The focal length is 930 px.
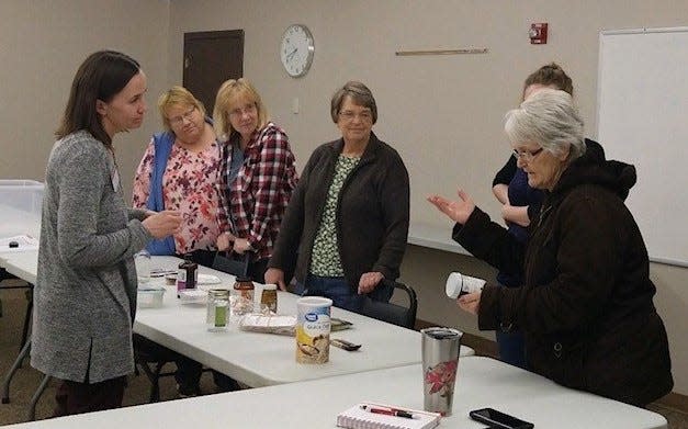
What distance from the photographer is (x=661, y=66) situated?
455cm

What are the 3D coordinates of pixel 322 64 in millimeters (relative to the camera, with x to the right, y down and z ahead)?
(-160, -1096, 6789)

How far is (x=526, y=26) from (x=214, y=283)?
2624 millimetres

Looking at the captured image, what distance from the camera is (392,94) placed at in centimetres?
619

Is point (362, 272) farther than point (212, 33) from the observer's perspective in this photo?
No

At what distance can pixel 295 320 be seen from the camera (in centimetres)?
293

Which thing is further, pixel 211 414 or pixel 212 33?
pixel 212 33

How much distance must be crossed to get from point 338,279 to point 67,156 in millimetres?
1373

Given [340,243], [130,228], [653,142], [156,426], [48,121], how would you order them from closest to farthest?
[156,426] < [130,228] < [340,243] < [653,142] < [48,121]

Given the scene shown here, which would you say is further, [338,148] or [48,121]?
[48,121]

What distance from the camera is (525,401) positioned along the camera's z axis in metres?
2.19

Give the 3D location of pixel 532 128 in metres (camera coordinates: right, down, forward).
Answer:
(0.44, -0.20, 2.20)

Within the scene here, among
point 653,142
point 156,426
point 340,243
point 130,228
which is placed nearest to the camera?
point 156,426

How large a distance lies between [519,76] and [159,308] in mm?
2918

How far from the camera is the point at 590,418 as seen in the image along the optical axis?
2.07 meters

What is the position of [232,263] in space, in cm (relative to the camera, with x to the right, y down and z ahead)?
(-49, 22, 409)

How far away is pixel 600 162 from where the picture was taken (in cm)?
222

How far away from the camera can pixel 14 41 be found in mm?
7742

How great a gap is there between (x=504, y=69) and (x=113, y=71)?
3252 mm

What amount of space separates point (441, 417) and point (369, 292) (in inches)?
59.7

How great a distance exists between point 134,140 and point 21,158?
105 centimetres

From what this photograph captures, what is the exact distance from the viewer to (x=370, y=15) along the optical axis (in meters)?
6.35

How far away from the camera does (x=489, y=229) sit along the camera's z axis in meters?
2.53
